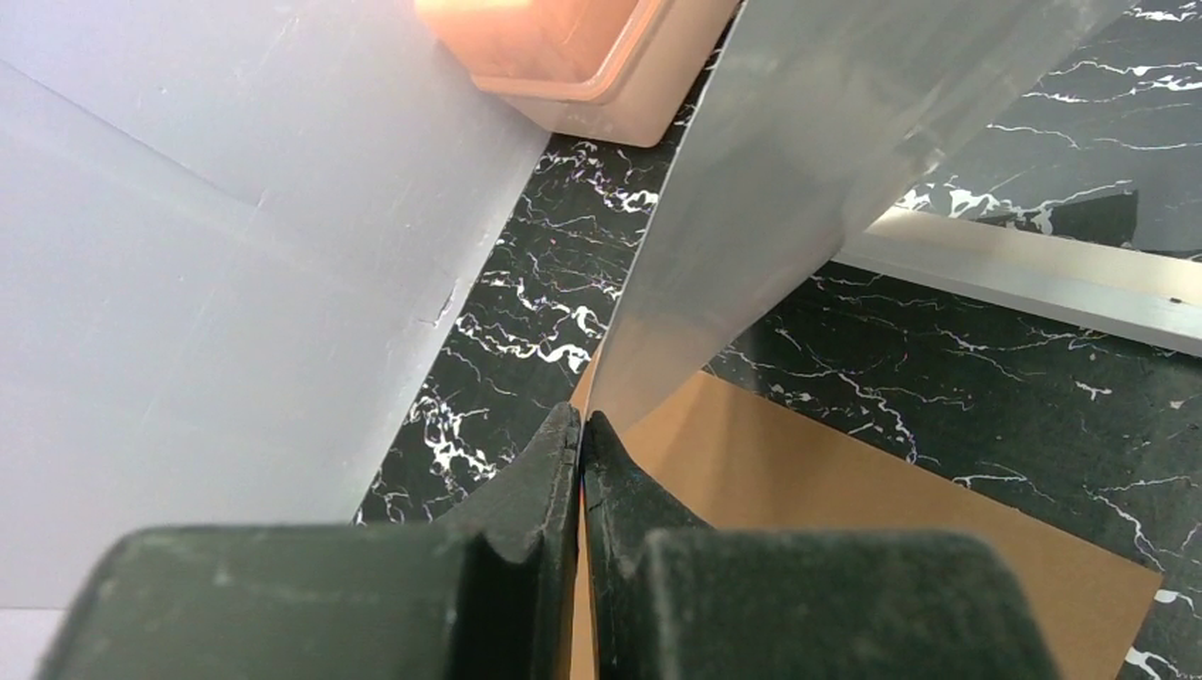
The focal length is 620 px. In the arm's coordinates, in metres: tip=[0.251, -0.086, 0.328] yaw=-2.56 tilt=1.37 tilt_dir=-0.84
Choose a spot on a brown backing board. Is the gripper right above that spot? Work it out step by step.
Brown backing board: pixel (766, 471)
Where the gripper would land: (871, 550)
Offset right in the image ≈ -0.061 m
Offset up in the image ≈ 0.059 m
Image right, in the arm's axes = (cos(yaw), sin(yaw)) = (cos(-2.56), sin(-2.56)) = (-0.836, -0.549)
Image up, in the arm's axes = (-sin(yaw), cos(yaw)) = (0.549, -0.836)
Move = offset right × image right + offset up × image up = -0.061 × (-0.836, -0.549) + 0.059 × (0.549, -0.836) = (0.083, -0.016) m
New position = tip + move = (0.251, -0.086) + (0.083, -0.016) = (0.334, -0.102) m
Length of the move = √(0.083² + (-0.016)²) = 0.085 m
Lined up (within 0.02 m)? 0.085 ≥ 0.02, so no
